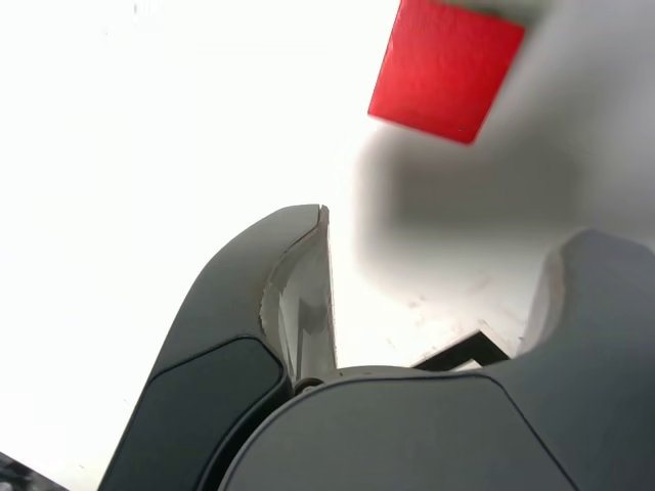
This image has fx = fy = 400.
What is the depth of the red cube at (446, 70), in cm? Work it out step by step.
Actual size: about 4.0 cm
Opposite edges: (387, 53), (500, 86)
Size in the image = sqrt((500 - 387)^2 + (86 - 53)^2) = 118 px
Depth = focal length * actual size / size in the image = 400 * 4.0 / 118 = 13.6 cm
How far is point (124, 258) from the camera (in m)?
0.266
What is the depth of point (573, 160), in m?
0.176
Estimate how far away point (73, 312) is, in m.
0.309
